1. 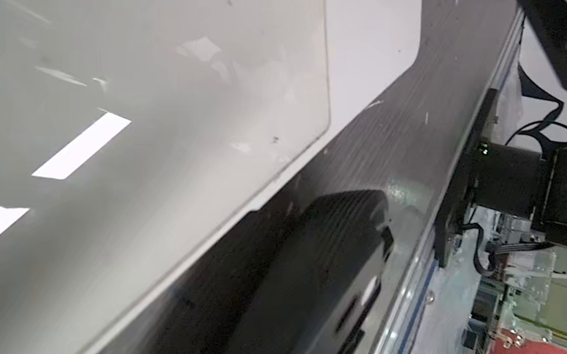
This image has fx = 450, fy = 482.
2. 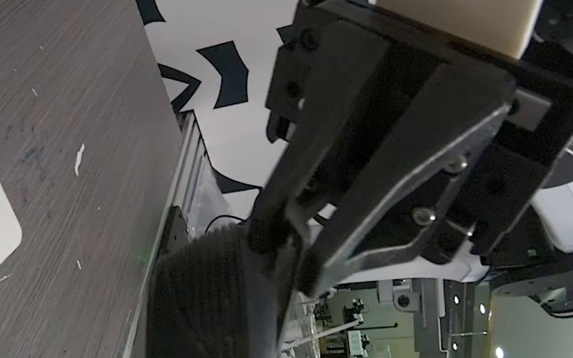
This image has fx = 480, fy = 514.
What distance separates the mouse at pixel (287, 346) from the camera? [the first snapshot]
~0.119 meters

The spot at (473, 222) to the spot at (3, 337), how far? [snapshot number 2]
~0.270 meters

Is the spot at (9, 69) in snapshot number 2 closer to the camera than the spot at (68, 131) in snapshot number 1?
No

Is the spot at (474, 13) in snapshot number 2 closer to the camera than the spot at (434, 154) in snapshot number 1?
Yes

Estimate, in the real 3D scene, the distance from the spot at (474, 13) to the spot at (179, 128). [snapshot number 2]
~0.624 meters

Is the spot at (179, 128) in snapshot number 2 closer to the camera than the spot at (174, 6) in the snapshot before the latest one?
No

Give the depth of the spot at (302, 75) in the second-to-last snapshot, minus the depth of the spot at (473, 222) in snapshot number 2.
-0.057 meters

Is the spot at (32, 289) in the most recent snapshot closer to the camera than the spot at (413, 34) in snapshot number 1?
No

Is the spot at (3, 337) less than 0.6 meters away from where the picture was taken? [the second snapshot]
Yes

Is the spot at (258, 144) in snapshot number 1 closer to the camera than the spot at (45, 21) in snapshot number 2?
Yes

